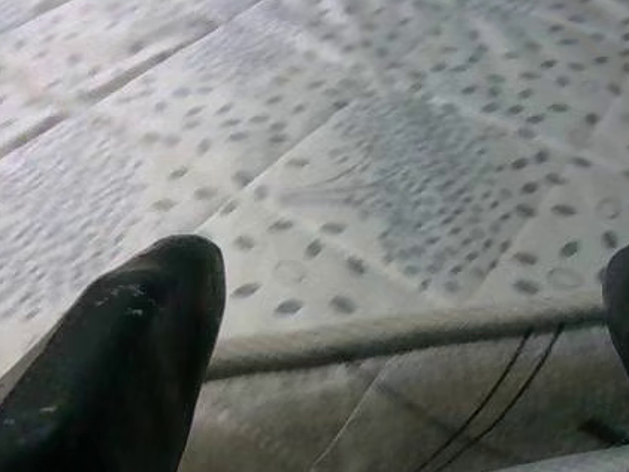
real distance point (528, 48) to point (525, 220) (metres) = 0.119
camera-to-point (525, 220) distance (metres) = 0.219
point (30, 93) depth (metres) = 0.301
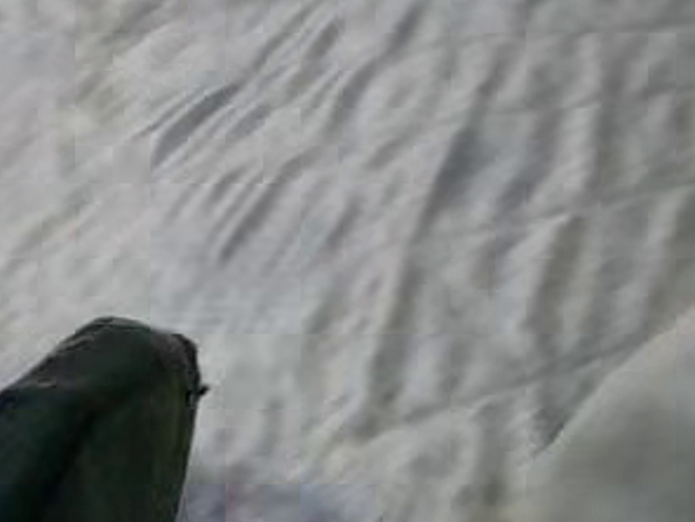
real distance point (649, 85) to point (433, 516) (metres) = 0.379
camera-to-point (649, 85) distance (metres) = 0.594
point (583, 511) depth (metres) = 0.273
